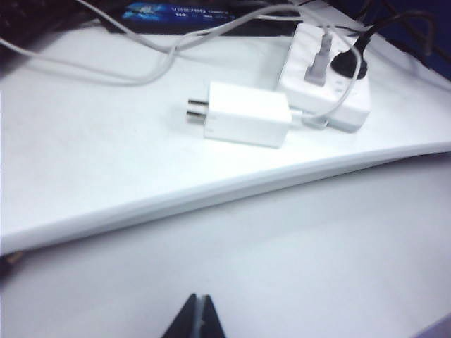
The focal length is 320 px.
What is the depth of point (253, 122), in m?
0.25
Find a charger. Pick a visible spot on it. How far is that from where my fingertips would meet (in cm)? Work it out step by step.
Where the fingertips would meet: pixel (200, 298), depth: about 9.5 cm
Charger: pixel (238, 114), depth: about 24.5 cm
Ahead = object depth - fingertip depth = 24.5 - 9.5 = 15.0 cm
Right of the fingertips: about 1.5 cm
Down from the fingertips: about -8.1 cm
Straight-line distance = sqrt(ahead^2 + right^2 + down^2) = sqrt(15.0^2 + 1.5^2 + (-8.1)^2) = 17.1 cm
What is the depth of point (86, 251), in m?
0.22
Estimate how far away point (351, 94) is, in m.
0.30
